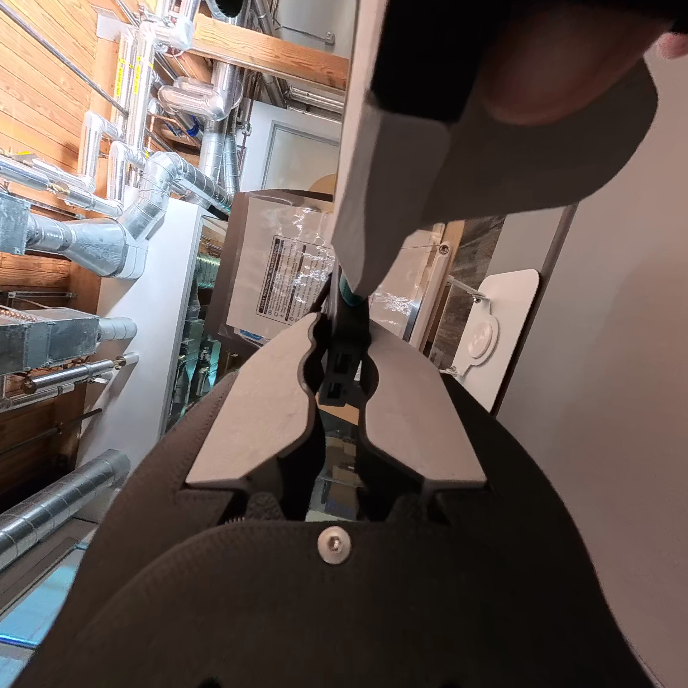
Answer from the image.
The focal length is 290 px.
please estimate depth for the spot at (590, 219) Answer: 32.3 centimetres
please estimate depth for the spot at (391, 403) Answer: 8.3 centimetres
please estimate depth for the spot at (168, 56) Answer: 262.9 centimetres
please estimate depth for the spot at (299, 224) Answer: 43.3 centimetres
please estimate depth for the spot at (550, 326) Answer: 33.8 centimetres
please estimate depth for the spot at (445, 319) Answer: 268.6 centimetres
